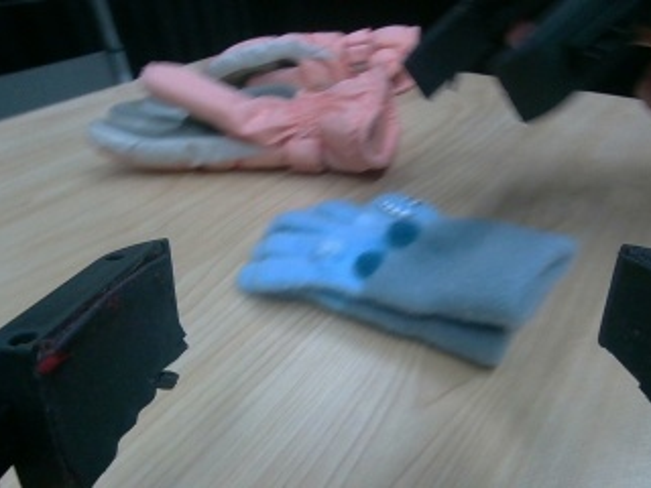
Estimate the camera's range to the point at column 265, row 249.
Somewhere near 0.221m.
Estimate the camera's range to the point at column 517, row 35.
Somewhere near 0.190m.
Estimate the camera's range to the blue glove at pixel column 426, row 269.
Somewhere near 0.172m.
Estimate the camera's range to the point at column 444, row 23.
Somewhere near 0.198m.
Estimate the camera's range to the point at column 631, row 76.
Somewhere near 0.402m.
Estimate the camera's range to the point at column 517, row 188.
Somewhere near 0.266m.
